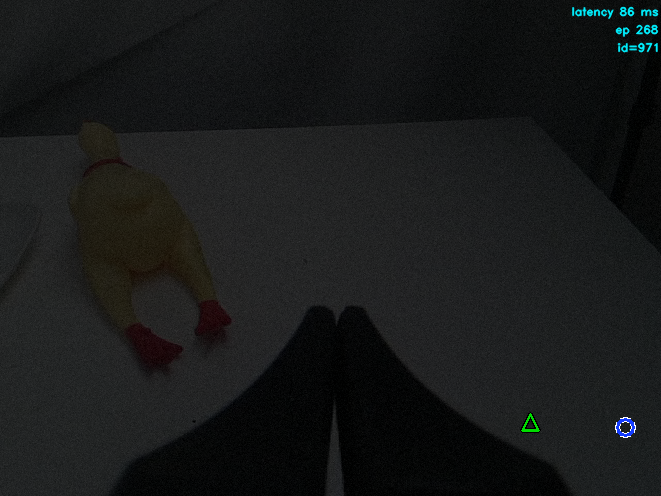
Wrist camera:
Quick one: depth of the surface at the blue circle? 299 millimetres
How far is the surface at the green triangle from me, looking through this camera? 304 millimetres
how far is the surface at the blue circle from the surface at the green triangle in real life 54 millimetres
